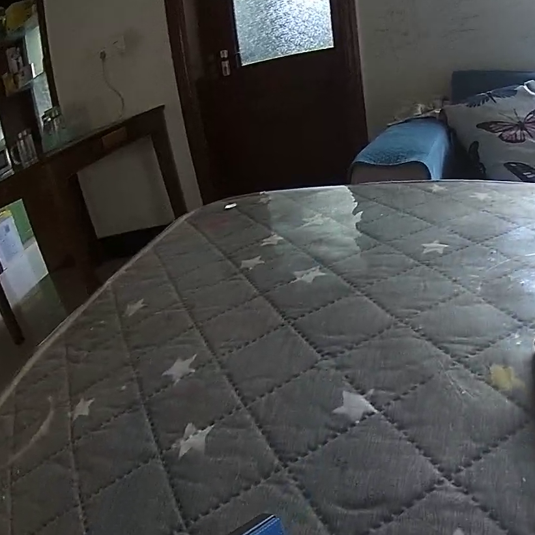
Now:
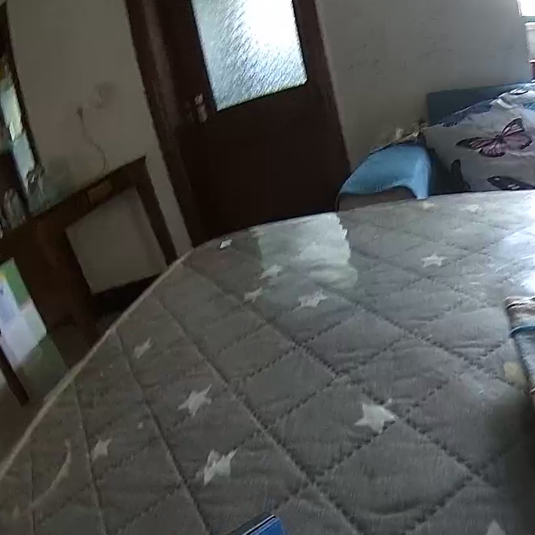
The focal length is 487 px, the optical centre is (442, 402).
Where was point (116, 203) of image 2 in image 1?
[130, 151]
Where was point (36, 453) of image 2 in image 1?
[19, 405]
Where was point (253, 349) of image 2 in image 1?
[243, 321]
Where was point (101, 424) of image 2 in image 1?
[86, 383]
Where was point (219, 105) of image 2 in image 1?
[244, 61]
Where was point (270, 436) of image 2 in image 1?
[249, 414]
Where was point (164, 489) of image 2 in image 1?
[139, 458]
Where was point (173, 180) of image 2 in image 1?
[189, 132]
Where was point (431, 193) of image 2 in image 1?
[445, 173]
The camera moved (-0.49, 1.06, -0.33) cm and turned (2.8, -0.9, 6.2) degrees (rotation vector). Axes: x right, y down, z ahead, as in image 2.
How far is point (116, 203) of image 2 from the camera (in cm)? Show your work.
Same point in image 1: (130, 151)
Lens distortion: too large to triangulate
Estimated depth ≈ 183.1 cm
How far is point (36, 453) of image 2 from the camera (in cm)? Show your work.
Same point in image 1: (19, 405)
Lens distortion: too large to triangulate
Estimated depth ≈ 25.9 cm
